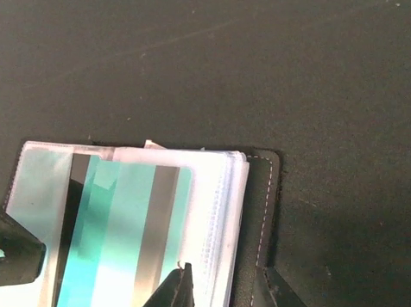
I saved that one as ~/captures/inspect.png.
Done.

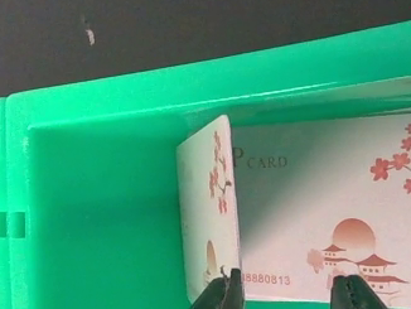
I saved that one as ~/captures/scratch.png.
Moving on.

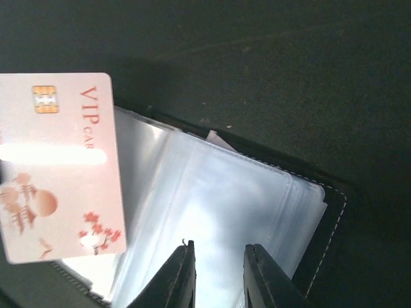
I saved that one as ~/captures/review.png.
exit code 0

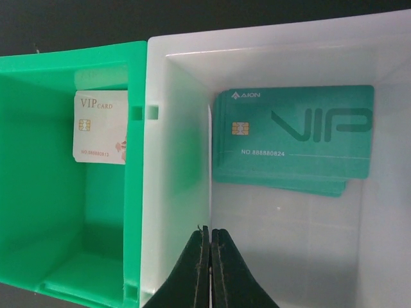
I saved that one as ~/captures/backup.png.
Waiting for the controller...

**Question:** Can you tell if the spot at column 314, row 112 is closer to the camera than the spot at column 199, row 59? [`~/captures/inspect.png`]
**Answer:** yes

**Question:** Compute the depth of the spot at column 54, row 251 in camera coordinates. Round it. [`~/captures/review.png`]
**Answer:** 0.13 meters

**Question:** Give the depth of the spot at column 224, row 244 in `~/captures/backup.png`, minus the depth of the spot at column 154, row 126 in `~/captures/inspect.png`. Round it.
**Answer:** -0.09 meters

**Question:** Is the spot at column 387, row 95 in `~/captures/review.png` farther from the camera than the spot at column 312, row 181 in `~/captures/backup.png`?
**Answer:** no

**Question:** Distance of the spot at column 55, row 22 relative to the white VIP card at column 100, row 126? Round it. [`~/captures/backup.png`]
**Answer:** 0.14 meters

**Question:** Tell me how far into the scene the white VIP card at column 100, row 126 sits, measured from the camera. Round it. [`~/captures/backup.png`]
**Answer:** 0.19 meters

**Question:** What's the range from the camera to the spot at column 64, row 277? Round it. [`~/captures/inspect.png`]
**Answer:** 0.15 meters

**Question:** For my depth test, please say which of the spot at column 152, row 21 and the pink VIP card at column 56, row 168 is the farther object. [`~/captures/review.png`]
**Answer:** the spot at column 152, row 21

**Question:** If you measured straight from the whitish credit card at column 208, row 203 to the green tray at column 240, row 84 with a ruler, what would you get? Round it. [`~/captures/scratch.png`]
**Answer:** 0.05 meters

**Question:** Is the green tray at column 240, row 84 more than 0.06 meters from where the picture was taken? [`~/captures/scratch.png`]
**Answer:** yes

